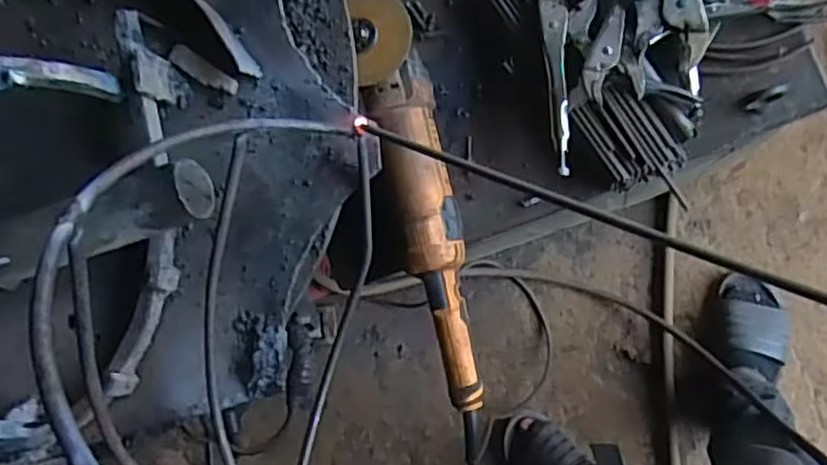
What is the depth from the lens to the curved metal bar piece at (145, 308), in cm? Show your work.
Edges: (175, 228), (120, 397)
True span across the line of sight ≈ 9.5 cm
Apparent span = √((175 − 120)² + (397 − 228)²) = 178 px
Focal length ≈ 710 px
Distance from the camera = focal length × true span ÷ apparent span = 710 × 9.5 ÷ 178 = 37.9 cm
